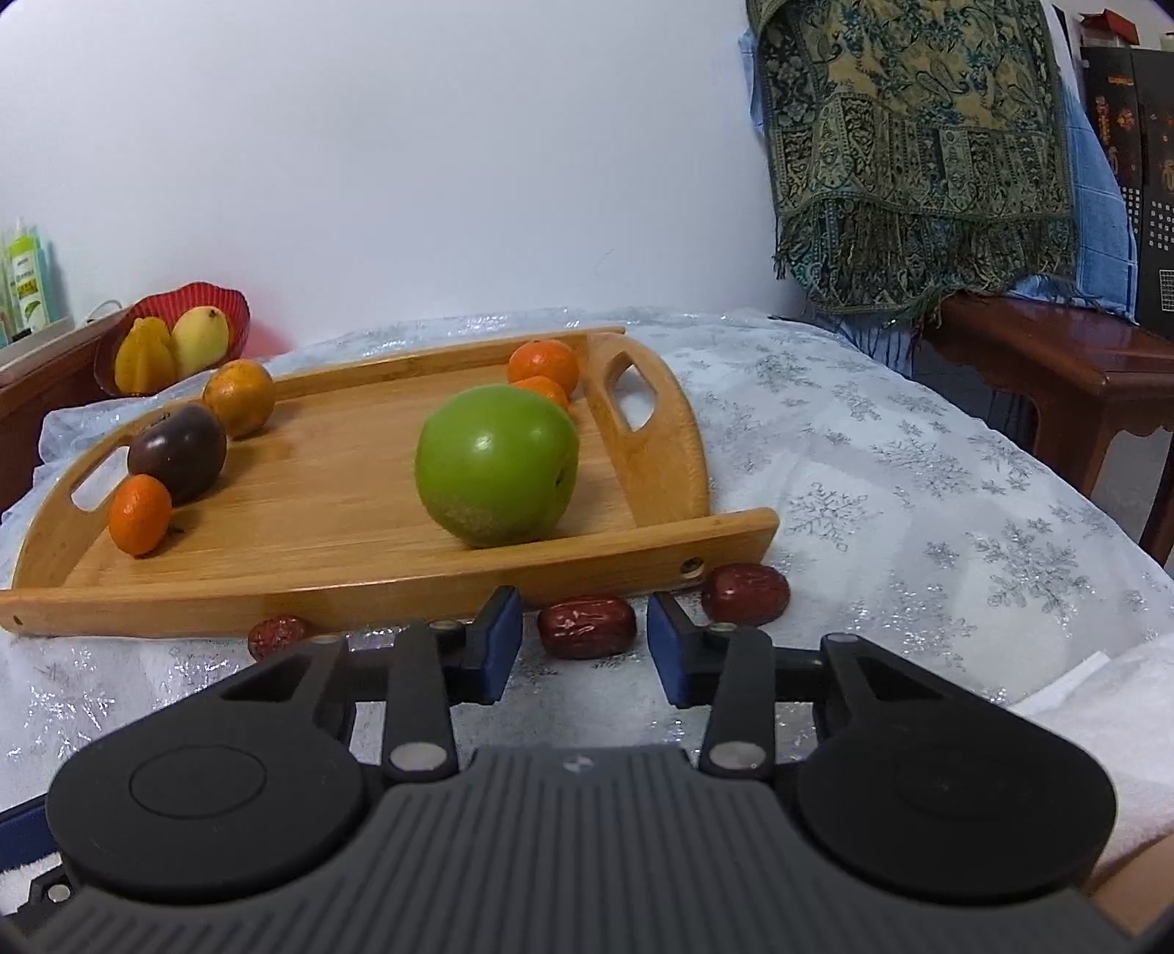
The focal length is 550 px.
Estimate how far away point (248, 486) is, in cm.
26.4
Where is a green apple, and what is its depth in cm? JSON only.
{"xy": [499, 448], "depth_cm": 17.7}
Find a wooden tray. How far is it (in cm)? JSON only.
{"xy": [312, 525], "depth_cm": 22.8}
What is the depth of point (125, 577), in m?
0.195
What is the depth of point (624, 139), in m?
0.622
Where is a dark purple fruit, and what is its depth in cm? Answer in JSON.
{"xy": [181, 448], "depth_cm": 23.7}
